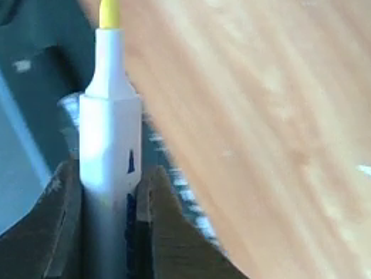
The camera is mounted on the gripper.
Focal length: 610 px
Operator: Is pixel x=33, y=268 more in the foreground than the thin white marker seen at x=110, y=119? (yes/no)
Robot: Yes
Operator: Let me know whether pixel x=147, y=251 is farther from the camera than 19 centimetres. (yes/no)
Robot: No
